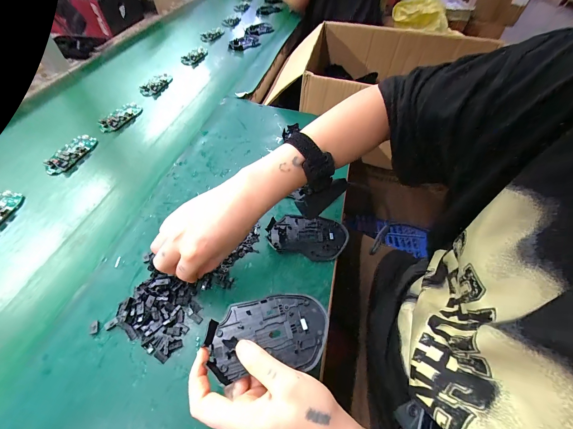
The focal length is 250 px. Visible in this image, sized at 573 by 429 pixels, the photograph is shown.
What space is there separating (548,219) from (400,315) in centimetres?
22.3

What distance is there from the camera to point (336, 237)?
373mm

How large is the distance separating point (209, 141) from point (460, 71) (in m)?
0.398

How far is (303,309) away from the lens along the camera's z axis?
26.3 cm

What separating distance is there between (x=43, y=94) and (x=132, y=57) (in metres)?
0.233

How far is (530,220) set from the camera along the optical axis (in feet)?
0.692

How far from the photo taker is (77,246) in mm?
344

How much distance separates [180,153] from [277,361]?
1.267ft

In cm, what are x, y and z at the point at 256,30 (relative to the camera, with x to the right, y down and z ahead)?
(-9.8, -59.4, 82.3)

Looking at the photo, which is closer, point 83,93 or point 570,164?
point 570,164

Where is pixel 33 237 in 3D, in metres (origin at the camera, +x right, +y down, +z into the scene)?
(-0.349, 0.032, 0.351)

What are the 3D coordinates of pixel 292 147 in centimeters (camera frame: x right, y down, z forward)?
(0.7, -7.5, 28.5)

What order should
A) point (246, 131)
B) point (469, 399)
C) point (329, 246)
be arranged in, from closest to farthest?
1. point (469, 399)
2. point (329, 246)
3. point (246, 131)

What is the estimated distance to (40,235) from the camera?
35.3cm

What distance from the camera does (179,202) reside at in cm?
40.1

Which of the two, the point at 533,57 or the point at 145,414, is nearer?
the point at 533,57

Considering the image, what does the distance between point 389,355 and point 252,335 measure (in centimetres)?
23.7

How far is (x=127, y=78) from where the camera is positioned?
657 mm

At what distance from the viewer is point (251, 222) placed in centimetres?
27.2

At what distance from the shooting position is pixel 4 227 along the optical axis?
1.207 ft

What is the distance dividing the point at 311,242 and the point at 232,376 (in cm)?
19.5

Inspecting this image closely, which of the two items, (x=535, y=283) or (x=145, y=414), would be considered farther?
(x=145, y=414)

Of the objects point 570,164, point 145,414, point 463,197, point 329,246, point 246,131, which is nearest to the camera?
point 570,164
